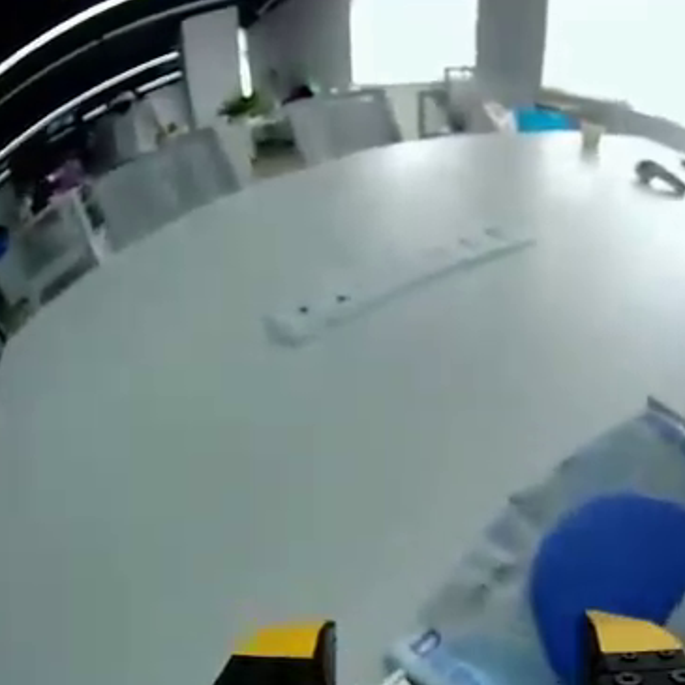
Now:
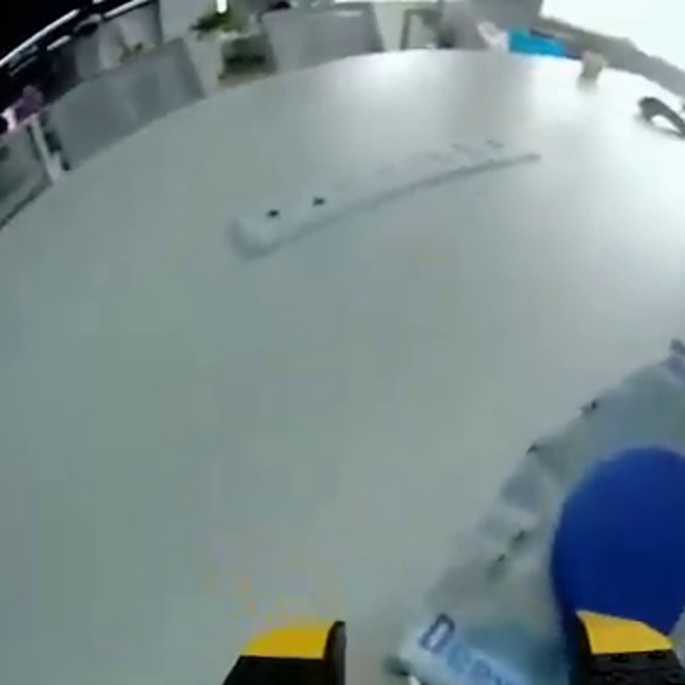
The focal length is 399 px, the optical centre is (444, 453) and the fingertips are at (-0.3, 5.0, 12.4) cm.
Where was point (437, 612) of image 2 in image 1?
[426, 626]
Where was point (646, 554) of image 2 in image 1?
[619, 583]
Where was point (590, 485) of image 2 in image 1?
[565, 527]
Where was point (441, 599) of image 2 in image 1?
[429, 617]
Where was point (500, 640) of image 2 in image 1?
[480, 654]
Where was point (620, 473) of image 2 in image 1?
[594, 516]
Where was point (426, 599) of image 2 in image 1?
[416, 616]
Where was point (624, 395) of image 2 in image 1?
[597, 450]
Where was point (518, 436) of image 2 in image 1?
[505, 491]
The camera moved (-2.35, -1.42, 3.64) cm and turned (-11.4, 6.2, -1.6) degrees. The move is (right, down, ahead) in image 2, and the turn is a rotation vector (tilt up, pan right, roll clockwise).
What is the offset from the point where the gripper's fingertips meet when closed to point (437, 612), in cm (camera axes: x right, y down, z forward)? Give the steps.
Match in image 1: (426, 626)
Lens distortion: small
Corrected for the turn = (426, 626) rotated by (11.4, -6.2, 1.6) degrees = (381, 538)
Parallax in y = 538 - 612 = -74 px
Pixels from centre = 538 - 453 = 85 px
Depth = (focal length × move down - pixels from centre × move ahead) / parallax = (399 × (-1.42) - 85 × 3.64) / (-74) = (-566.58 - 309.4) / (-74) = -875.98 / (-74) = 11.8 cm
Right of the camera ≈ -0.2 cm
Down from the camera ≈ 5.0 cm
From the fingertips = (right, down, depth) - fingertips = (-0.2, 5.0, 11.8) - (-0.3, 5.0, 12.4) = (0.1, 0.0, -0.6) cm
Between the fingers? yes
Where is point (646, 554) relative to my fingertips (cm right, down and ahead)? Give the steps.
Match in image 1: (619, 583)
Lens distortion: significant, but it mostly cancels in the depth
Corrected for the turn = (619, 583) rotated by (11.4, -6.2, 1.6) degrees = (561, 500)
Parallax in x = 561 - 646 = -85 px
Pixels from centre = 561 - 444 = 117 px
Depth = (focal length × move right - pixels from centre × move ahead) / parallax = (399 × (-2.35) - 117 × 3.64) / (-85) = (-937.65 - 425.88) / (-85) = -1363.53 / (-85) = 16.0 cm
Right of the camera ≈ 9.1 cm
Down from the camera ≈ 4.6 cm
From the fingertips = (right, down, depth) - fingertips = (9.1, 4.6, 16.0) - (-0.3, 5.0, 12.4) = (9.4, -0.4, 3.6) cm
Between the fingers? no
